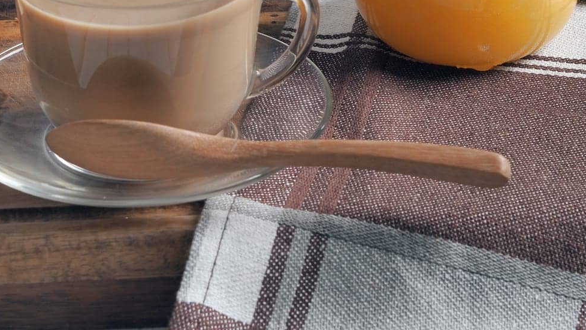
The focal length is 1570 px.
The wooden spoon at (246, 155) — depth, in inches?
About 21.2 inches from the camera.

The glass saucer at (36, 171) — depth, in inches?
About 21.9 inches from the camera.

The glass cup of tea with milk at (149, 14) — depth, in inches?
About 20.9 inches from the camera.

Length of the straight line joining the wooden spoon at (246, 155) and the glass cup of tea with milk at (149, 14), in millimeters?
Approximately 58 millimeters.

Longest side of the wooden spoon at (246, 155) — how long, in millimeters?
I'd put the wooden spoon at (246, 155) at 158 millimeters.

